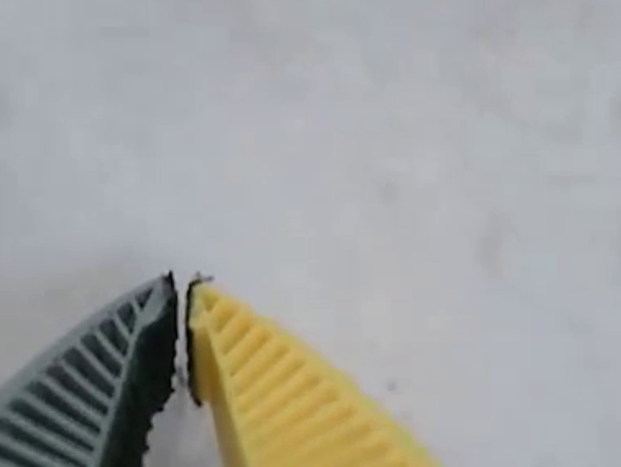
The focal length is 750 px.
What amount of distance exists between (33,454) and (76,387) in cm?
1.4

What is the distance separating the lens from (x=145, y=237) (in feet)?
0.53

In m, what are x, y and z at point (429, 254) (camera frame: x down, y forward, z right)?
(0.004, 0.165, 0.025)

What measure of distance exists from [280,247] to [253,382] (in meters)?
0.05

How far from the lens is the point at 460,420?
16.5 cm

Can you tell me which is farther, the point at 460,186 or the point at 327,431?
the point at 460,186

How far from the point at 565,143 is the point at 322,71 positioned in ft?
0.17

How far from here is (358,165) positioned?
16.4cm

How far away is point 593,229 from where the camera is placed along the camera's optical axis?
16.4cm

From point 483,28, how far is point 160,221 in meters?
0.08

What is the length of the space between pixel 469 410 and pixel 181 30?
10.2 cm

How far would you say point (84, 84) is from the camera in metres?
0.16

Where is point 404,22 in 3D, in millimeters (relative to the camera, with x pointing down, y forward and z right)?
(-46, 163, 20)

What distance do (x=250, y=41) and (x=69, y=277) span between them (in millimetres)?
66

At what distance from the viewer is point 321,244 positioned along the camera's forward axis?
0.16 metres

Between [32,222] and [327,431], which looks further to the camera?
[32,222]

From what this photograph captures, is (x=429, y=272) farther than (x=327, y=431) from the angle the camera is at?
Yes

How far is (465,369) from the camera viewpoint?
6.50 inches

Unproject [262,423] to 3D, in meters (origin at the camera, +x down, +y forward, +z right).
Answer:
(0.026, 0.106, -0.007)

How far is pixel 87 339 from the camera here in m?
0.11

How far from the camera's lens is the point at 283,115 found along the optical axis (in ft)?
0.54
